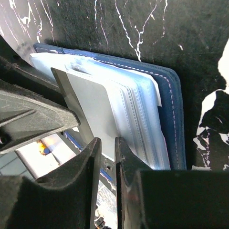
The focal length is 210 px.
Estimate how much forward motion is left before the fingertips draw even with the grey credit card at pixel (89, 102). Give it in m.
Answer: 0.021 m
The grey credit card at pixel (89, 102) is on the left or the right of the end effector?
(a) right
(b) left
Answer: (b) left
